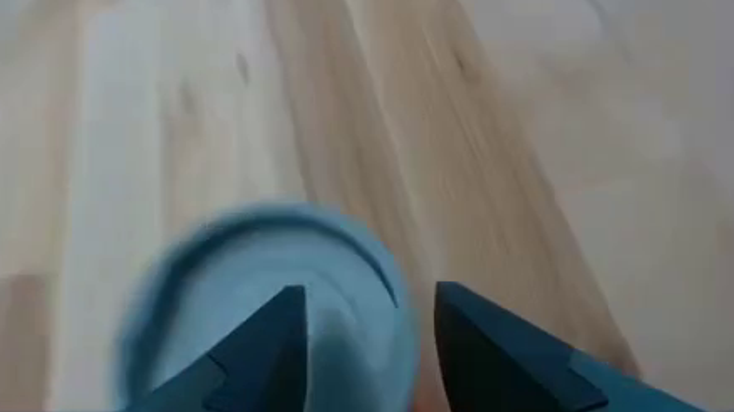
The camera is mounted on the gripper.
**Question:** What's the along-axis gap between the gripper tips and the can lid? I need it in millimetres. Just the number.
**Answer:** 17

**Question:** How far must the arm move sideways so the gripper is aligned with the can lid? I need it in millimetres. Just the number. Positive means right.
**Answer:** -20

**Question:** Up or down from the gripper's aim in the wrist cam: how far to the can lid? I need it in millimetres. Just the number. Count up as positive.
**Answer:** 6

